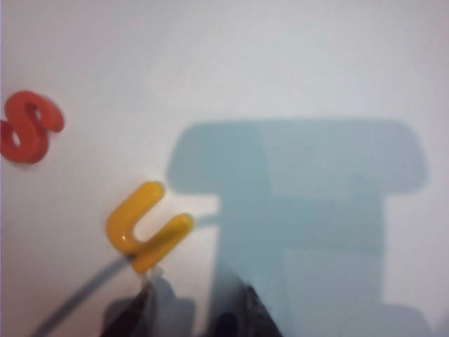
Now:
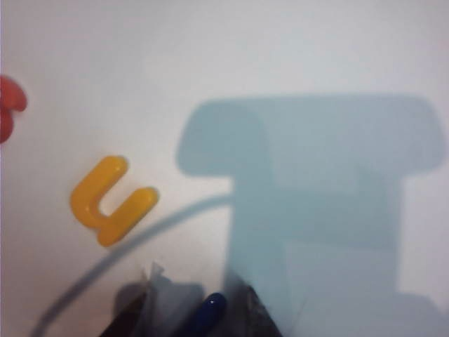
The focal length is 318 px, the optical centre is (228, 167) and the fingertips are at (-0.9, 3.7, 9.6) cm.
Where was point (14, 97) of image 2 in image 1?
[52, 118]
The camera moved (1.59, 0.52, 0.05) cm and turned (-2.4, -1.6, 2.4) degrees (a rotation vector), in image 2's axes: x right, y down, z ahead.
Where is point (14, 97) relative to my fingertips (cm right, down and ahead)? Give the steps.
Same point in image 1: (52, 118)
Lens distortion: small
Without the rotation = (52, 118) rotated by (2.4, 1.6, -2.4) degrees = (60, 112)
Disparity in x = 60 − 14 = 46 px
Pixels from centre = 60 − 228 = -168 px
Depth = (focal length × move right − pixels from centre × move ahead) ÷ disparity = (318 × 1.59 − (-168) × 0.05) ÷ 46 = (505.62 − (-8.4)) ÷ 46 = 514.02 ÷ 46 = 11.2 cm
Right of the camera = (x − centre x) × depth ÷ focal length = (14 − 228) × 11.2 ÷ 318 = -7.5 cm
Down from the camera = (y − centre y) × depth ÷ focal length = (97 − 167) × 11.2 ÷ 318 = -2.5 cm
Offset = (right, down, depth) − fingertips = (-7.5, -2.5, 11.2) − (-0.9, 3.7, 9.6) = (-6.6, -6.2, 1.6) cm
Would the fingertips close on that exact spot? no
